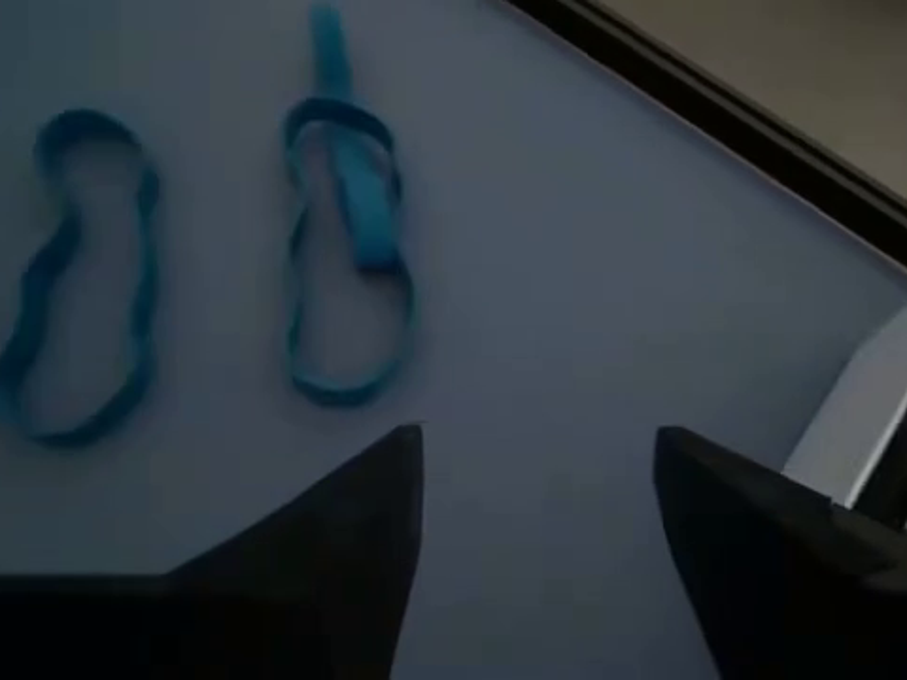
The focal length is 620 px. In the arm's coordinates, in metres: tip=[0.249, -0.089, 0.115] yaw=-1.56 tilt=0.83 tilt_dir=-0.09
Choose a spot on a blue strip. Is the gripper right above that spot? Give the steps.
Blue strip: at (80, 125)
Going straight down, the gripper lands at: (475, 551)
Error right in the picture ≈ -0.182 m
Error up in the picture ≈ 0.176 m
Picture right, in the arm's axes = (cos(yaw), sin(yaw)) = (cos(-1.56), sin(-1.56)) = (0.011, -1.000)
Picture up, in the arm's axes = (-sin(yaw), cos(yaw)) = (1.000, 0.011)
Move = error right × picture right + error up × picture up = -0.182 × (0.011, -1.000) + 0.176 × (1.000, 0.011) = (0.174, 0.184) m
New position = tip + move = (0.249, -0.089) + (0.174, 0.184) = (0.423, 0.095) m
Length of the move = √(0.174² + 0.184²) = 0.253 m
Lined up (within 0.02 m)? 0.253 ≥ 0.02, so no
